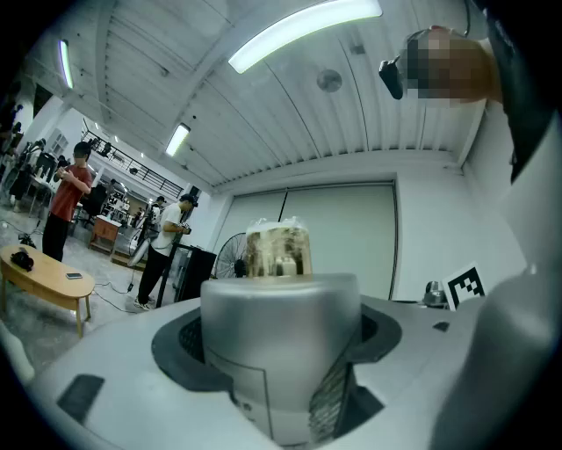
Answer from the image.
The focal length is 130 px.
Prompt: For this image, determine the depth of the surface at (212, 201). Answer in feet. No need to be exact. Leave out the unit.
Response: 13

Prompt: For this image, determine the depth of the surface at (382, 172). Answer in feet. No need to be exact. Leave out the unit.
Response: 5

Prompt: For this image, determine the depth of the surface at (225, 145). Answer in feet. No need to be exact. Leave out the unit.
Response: 7

